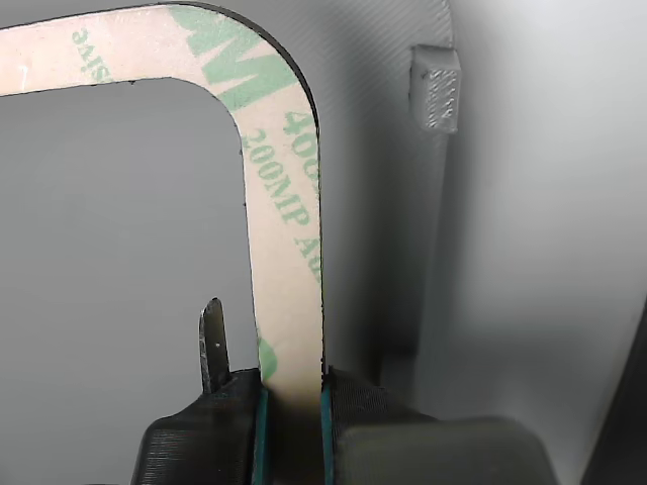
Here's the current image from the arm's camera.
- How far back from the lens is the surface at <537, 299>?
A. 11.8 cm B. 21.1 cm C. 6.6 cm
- B.
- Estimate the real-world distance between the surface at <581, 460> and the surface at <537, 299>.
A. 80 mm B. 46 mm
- A.
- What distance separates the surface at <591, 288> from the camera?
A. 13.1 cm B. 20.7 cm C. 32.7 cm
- B.
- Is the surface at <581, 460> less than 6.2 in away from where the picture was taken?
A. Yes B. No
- B.
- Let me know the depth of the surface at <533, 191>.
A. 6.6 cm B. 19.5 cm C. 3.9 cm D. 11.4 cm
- B.
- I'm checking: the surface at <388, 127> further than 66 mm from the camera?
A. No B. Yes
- B.
